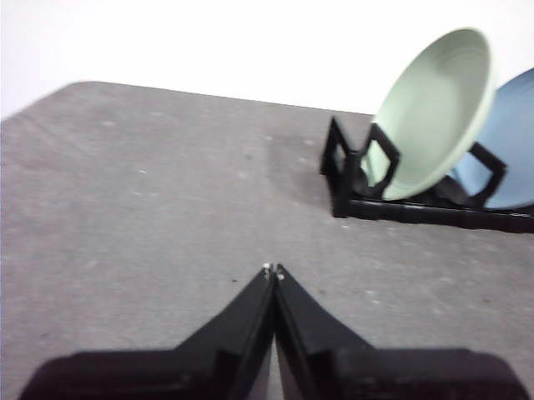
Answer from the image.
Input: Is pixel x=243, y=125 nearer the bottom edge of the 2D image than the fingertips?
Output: no
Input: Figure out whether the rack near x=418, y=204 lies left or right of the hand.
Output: right
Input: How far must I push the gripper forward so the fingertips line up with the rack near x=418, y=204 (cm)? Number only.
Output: 28.3
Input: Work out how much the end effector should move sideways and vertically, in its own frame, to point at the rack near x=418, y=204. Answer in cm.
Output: right: 16.2, down: 8.1
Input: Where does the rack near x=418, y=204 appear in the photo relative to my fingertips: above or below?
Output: above
